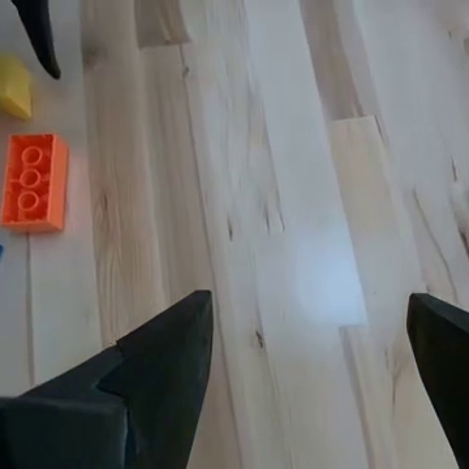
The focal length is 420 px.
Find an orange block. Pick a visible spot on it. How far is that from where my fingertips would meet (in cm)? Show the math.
Where the fingertips would meet: pixel (314, 309), depth: about 10.9 cm
Orange block: pixel (31, 214), depth: about 27.6 cm
Forward = object depth - fingertip depth = 27.6 - 10.9 = 16.7 cm
Right of the fingertips: about -17.0 cm
Down from the fingertips: about -3.4 cm
Straight-line distance = sqrt(forward^2 + right^2 + down^2) = sqrt(16.7^2 + (-17.0)^2 + (-3.4)^2) = 24.1 cm
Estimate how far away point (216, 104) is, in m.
0.32
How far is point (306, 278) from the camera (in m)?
0.29
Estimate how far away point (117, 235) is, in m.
0.29
